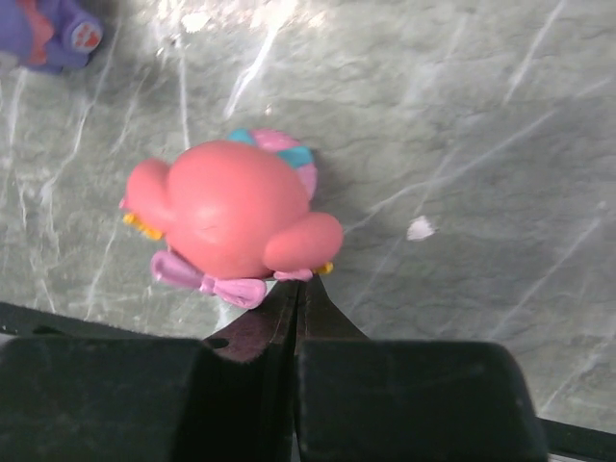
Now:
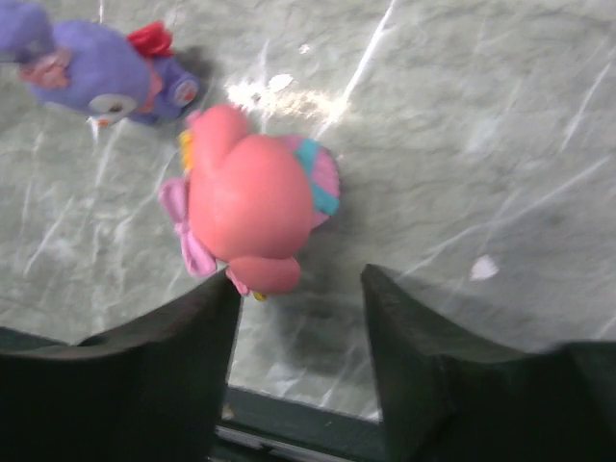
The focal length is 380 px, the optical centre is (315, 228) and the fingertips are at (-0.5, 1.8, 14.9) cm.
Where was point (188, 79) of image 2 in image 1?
[84, 21]
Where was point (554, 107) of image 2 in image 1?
[499, 53]
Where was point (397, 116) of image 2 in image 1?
[327, 64]
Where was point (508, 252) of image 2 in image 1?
[445, 213]
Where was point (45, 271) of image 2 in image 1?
out of view
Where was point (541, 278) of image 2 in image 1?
[477, 238]
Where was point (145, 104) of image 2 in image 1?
[35, 55]
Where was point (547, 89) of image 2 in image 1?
[492, 33]
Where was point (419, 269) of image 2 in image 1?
[355, 230]
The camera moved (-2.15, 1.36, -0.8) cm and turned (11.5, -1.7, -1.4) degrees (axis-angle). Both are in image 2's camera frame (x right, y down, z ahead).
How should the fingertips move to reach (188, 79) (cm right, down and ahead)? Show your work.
Same point in image 1: (84, 21)
Lens distortion: small
With the camera's turn undone = (84, 21) rotated by (-11.5, 1.7, 1.4) degrees = (121, 109)
Shift in x = 121 - 188 = -67 px
Pixels from centre = 121 - 315 = -194 px
Depth = (focal length * move right - pixels from centre * move ahead) / shift = (380 * (-2.15) - (-194) * (-0.8)) / (-67) = (-817 - 155.2) / (-67) = -972.2 / (-67) = 14.5 cm
Right of the camera = (x - centre x) * depth / focal length = (188 - 315) * 14.5 / 380 = -4.8 cm
Down from the camera = (y - centre y) * depth / focal length = (79 - 228) * 14.5 / 380 = -5.7 cm
Offset = (right, down, depth) - fingertips = (-4.8, -5.7, 14.5) - (-0.5, 1.8, 14.9) = (-4.3, -7.5, -0.4) cm
Between the fingers? no
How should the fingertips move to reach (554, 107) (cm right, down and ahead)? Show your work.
Same point in image 1: (499, 53)
Lens distortion: small
With the camera's turn undone = (499, 53) rotated by (-11.5, 1.7, 1.4) degrees = (503, 141)
Shift in x = 503 - 554 = -51 px
Pixels from centre = 503 - 315 = 188 px
Depth = (focal length * move right - pixels from centre * move ahead) / shift = (380 * (-2.15) - 188 * (-0.8)) / (-51) = (-817 - (-150.4)) / (-51) = -666.6 / (-51) = 13.1 cm
Right of the camera ~ 8.4 cm
Down from the camera ~ -4.3 cm
Offset = (right, down, depth) - fingertips = (8.4, -4.3, 13.1) - (-0.5, 1.8, 14.9) = (8.9, -6.1, -1.8) cm
Between the fingers? no
